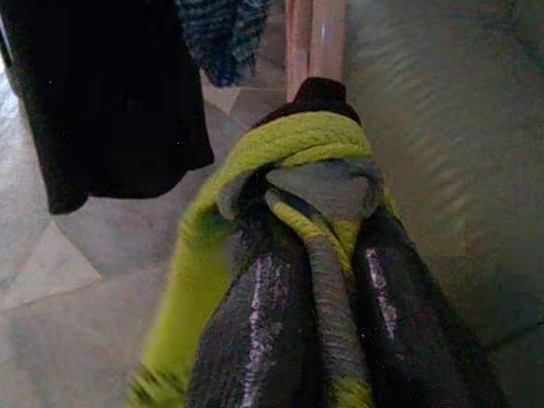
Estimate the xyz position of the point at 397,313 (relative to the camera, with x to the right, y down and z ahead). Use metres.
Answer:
(0.017, 0.015, 0.060)

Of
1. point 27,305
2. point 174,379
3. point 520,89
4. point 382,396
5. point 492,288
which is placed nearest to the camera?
point 382,396

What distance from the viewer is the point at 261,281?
0.062 metres

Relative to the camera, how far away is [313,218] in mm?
73

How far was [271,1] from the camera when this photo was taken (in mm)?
550

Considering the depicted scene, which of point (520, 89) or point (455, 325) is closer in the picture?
point (455, 325)

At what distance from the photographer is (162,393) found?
129 millimetres

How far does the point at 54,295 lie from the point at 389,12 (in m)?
0.743

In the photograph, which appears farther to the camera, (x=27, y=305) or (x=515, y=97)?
(x=27, y=305)

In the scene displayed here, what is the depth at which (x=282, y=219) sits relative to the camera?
72mm

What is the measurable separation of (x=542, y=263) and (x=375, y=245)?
1.464ft

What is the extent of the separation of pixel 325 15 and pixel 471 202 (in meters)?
0.414

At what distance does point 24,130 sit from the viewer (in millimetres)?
1071

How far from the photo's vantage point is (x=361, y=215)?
0.250ft

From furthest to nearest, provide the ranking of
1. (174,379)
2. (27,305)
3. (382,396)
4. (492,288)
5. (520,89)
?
(27,305) → (520,89) → (492,288) → (174,379) → (382,396)

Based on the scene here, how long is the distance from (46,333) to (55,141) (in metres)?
0.394

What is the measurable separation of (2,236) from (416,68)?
0.819 meters

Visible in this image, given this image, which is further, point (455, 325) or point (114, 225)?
point (114, 225)

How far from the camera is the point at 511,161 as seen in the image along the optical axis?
486mm

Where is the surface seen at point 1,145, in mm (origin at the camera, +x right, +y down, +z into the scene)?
(-609, -132, 1039)

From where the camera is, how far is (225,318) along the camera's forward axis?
0.061 m

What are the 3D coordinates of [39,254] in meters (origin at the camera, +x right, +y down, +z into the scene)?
(-0.446, 0.097, 0.887)

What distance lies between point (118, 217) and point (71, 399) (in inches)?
13.85
